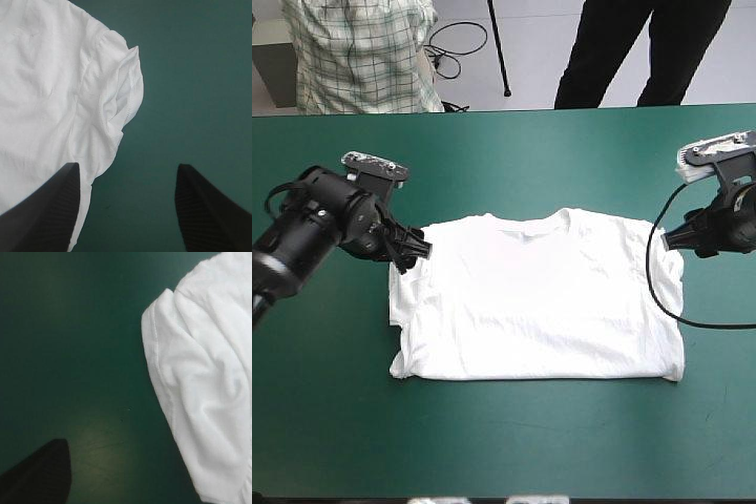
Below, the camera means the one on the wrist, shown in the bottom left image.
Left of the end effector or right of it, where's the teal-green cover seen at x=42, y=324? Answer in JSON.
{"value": "left"}
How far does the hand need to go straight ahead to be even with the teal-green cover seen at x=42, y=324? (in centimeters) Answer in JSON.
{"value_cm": 20.5}
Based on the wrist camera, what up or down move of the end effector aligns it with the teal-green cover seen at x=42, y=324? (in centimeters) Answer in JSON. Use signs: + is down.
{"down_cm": -1.9}
